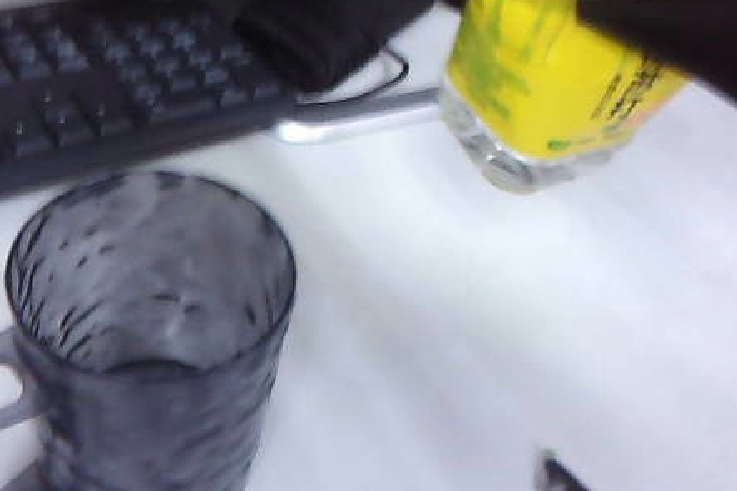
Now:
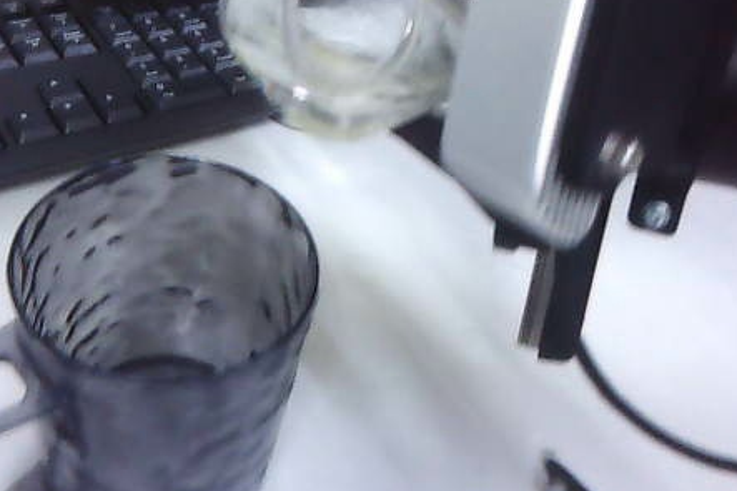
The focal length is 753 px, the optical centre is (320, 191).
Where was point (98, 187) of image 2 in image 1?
[90, 200]
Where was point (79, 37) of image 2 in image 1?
[72, 52]
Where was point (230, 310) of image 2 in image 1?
[215, 314]
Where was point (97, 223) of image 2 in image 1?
[89, 234]
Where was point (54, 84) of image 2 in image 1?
[48, 98]
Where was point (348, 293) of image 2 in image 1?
[331, 297]
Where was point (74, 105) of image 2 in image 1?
[68, 119]
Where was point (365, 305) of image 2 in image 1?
[347, 308]
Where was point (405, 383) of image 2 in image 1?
[384, 382]
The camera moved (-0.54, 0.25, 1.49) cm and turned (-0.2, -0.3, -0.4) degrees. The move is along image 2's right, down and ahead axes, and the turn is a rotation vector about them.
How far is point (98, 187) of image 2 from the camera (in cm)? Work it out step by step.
Same point in image 1: (90, 200)
Lens distortion: small
Corrected for the turn = (90, 200) rotated by (0.2, 0.3, 0.4) degrees = (94, 196)
Disparity in y = 196 − 187 = 9 px, too small to triangulate
Depth by eye ≈ 21.4 cm
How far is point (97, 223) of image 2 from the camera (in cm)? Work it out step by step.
Same point in image 1: (89, 234)
Lens distortion: small
Corrected for the turn = (89, 234) rotated by (0.2, 0.3, 0.4) degrees = (93, 230)
Disparity in y = 230 − 223 = 7 px, too small to triangulate
Depth by eye ≈ 22.1 cm
